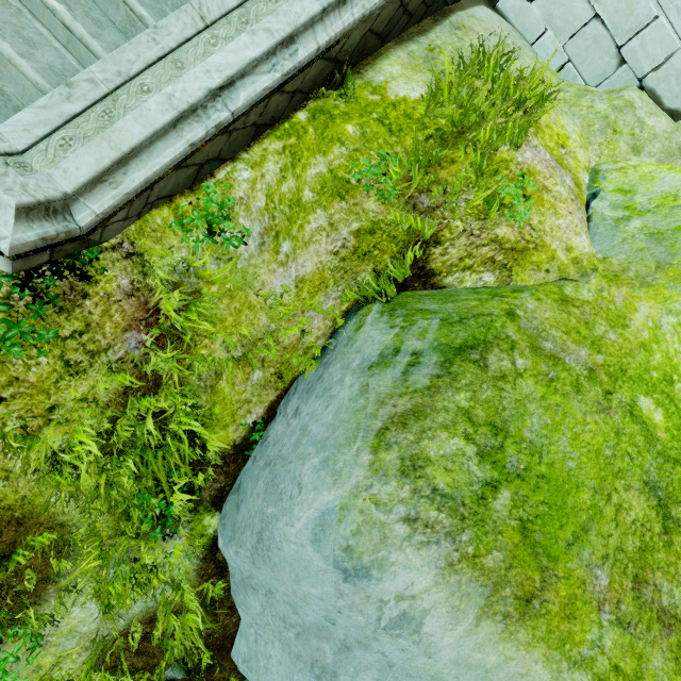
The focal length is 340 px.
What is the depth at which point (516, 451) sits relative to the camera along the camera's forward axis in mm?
2293

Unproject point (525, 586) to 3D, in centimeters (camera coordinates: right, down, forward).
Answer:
(109, 145, 200)

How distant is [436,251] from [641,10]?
14.0ft

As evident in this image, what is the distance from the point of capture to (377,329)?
9.48 feet

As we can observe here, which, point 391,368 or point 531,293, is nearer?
point 391,368

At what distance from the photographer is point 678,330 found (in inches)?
129

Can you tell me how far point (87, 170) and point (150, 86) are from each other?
0.68 m

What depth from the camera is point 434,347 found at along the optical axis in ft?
8.54

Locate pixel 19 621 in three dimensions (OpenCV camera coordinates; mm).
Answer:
(-2497, 2191, 2650)

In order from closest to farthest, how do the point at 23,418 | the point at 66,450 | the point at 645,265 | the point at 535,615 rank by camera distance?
the point at 535,615, the point at 23,418, the point at 66,450, the point at 645,265

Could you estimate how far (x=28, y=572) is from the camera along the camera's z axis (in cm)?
257

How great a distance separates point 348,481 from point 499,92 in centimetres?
367

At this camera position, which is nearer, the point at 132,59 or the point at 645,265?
the point at 132,59

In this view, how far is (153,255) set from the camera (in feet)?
8.48

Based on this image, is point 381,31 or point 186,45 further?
point 381,31

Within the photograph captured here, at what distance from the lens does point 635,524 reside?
2340 mm

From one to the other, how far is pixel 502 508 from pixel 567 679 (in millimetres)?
914

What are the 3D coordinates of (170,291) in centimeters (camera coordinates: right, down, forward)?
(-125, -36, 250)

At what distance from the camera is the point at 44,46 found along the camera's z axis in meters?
2.16

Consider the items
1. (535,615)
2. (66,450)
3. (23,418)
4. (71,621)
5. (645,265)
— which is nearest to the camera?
(535,615)

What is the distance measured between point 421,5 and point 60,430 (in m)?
4.98

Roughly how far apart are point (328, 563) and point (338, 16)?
3929 mm

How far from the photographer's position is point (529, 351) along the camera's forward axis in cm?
262
